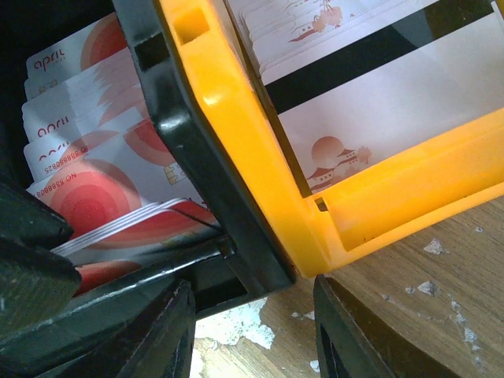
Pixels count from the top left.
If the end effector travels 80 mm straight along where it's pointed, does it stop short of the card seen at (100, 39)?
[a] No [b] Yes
b
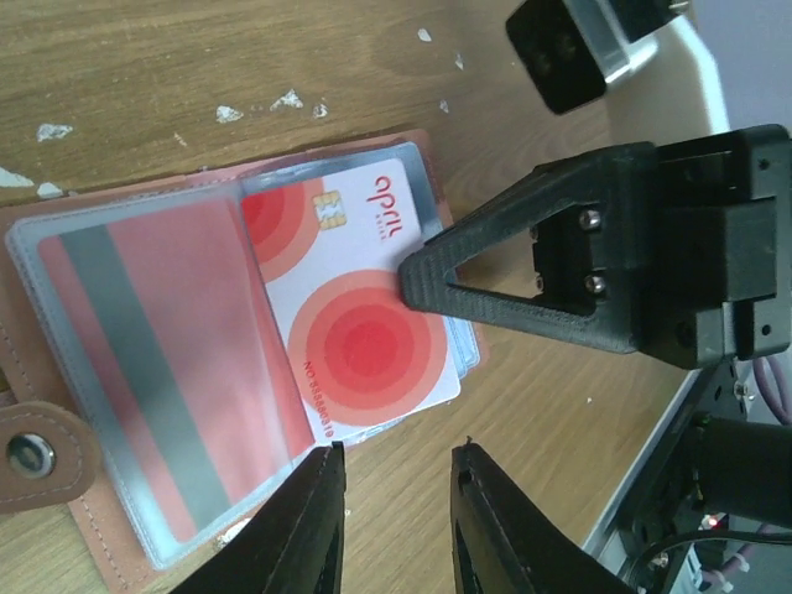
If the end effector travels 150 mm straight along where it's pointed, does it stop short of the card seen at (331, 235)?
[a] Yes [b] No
b
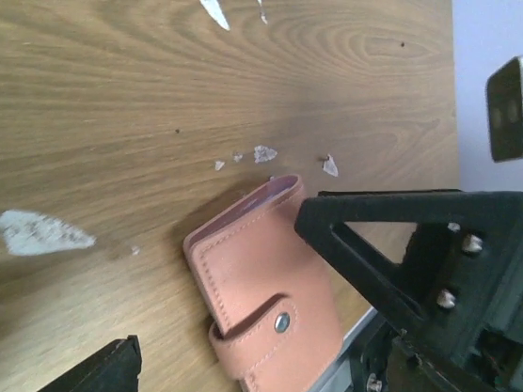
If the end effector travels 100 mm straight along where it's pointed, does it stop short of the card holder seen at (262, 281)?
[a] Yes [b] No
b
